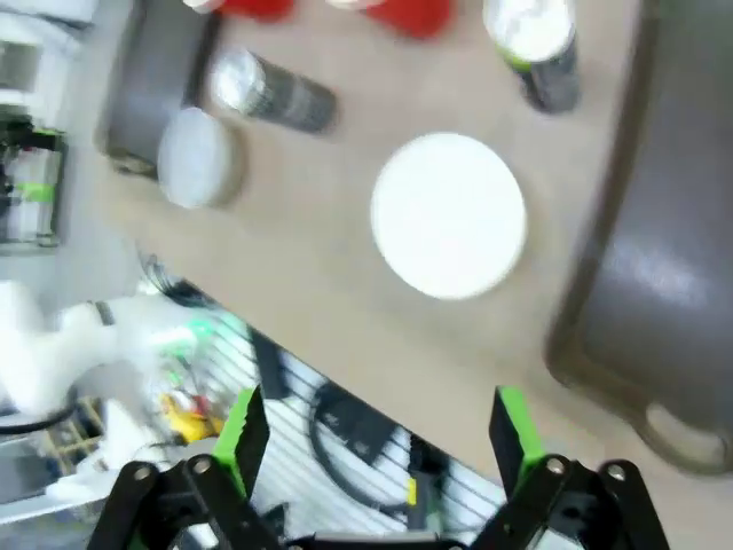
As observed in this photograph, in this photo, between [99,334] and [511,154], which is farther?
[99,334]

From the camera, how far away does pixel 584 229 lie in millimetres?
285

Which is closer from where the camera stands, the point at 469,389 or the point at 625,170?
the point at 625,170

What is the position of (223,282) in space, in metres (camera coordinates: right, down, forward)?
(-0.183, -0.002, 0.490)

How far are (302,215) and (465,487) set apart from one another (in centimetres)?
40.5

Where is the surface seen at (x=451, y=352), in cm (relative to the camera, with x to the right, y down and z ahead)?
(6.9, 5.9, 35.1)

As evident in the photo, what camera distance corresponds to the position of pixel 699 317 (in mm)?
240

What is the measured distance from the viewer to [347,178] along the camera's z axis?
0.385m

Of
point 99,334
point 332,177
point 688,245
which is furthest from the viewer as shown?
point 99,334

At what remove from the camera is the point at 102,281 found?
2328 millimetres

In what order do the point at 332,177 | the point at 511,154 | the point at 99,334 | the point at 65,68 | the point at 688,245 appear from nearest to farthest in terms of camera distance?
the point at 688,245
the point at 511,154
the point at 332,177
the point at 99,334
the point at 65,68

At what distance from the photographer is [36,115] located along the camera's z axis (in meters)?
2.399

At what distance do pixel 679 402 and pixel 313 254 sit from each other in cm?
36.1

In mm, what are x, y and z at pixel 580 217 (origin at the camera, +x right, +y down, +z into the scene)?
(158, -51, 286)

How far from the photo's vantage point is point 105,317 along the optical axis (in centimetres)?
60.7

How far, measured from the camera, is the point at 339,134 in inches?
15.09

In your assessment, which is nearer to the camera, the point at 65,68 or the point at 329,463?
the point at 329,463

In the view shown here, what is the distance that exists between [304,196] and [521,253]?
0.222 metres

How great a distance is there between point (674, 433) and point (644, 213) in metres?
0.173

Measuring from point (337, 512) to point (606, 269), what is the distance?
1.908 feet

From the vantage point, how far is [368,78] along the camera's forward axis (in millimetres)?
360

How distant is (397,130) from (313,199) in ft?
0.369

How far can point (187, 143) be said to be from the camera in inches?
17.24
